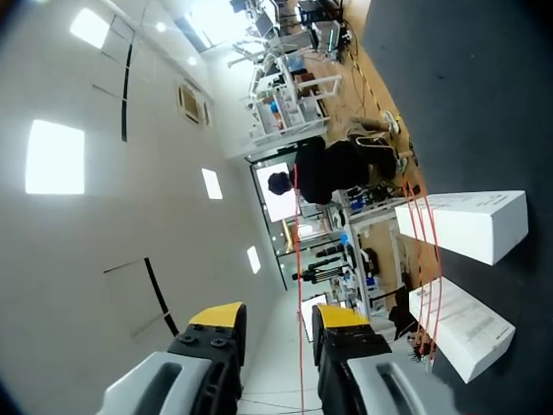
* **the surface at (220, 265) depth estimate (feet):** 10.6
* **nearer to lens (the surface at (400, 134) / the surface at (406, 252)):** surface at (400, 134)
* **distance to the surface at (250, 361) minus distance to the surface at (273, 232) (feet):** -11.3
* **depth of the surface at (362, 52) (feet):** 5.2
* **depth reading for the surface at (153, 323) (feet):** 4.8
